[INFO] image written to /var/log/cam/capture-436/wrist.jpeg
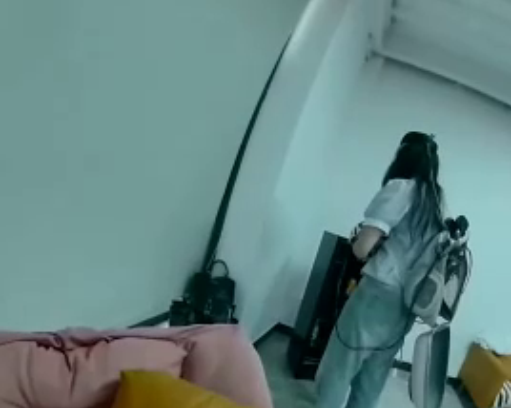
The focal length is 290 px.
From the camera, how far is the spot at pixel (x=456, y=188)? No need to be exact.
Estimated at 2.0 metres.

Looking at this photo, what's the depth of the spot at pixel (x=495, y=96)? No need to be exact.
Roughly 1.9 metres.

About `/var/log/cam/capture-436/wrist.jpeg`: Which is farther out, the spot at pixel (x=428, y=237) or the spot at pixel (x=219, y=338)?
The spot at pixel (x=428, y=237) is more distant.

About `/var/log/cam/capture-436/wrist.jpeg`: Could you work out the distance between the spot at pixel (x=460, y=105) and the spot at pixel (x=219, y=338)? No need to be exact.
approx 2.6 metres

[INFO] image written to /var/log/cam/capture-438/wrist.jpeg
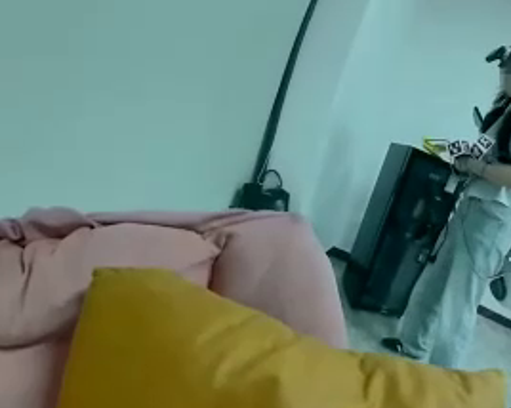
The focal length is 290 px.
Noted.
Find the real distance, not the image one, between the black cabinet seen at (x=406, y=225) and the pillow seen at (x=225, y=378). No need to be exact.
Roughly 1.5 metres.

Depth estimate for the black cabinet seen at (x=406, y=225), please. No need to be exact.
Roughly 1.4 metres from the viewpoint.

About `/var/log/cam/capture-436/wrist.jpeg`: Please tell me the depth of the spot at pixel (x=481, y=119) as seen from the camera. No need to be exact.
The spot at pixel (x=481, y=119) sits about 2.0 metres away.

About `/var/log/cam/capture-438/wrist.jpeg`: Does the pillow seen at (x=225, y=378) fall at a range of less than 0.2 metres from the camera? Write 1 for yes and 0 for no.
1

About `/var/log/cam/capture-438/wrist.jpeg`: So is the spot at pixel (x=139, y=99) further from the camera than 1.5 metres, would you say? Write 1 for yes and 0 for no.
0

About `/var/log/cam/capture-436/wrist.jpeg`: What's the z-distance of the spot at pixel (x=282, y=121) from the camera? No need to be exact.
About 1.6 metres.

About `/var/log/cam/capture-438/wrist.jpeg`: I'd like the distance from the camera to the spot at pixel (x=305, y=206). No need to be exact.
That's 1.4 metres.

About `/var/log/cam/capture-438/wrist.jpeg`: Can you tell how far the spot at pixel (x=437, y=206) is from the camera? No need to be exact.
It's 1.4 metres away.

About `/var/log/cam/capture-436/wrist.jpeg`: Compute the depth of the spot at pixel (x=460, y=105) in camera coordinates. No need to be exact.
2.1 metres.

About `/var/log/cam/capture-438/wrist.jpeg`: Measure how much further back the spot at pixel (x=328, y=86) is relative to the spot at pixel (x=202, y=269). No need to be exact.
0.9 metres, approximately.

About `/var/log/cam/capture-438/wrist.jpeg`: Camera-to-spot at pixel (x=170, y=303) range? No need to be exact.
Maybe 0.2 metres.

